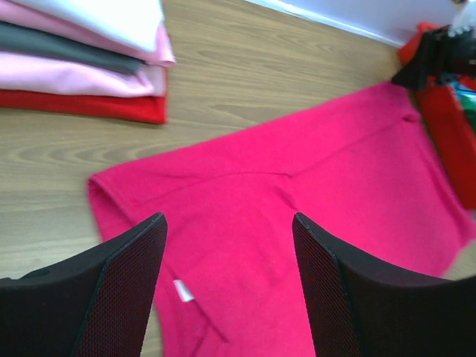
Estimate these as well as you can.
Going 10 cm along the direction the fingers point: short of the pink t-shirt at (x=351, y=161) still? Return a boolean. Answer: True
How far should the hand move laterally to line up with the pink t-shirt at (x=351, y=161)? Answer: Right 196 mm
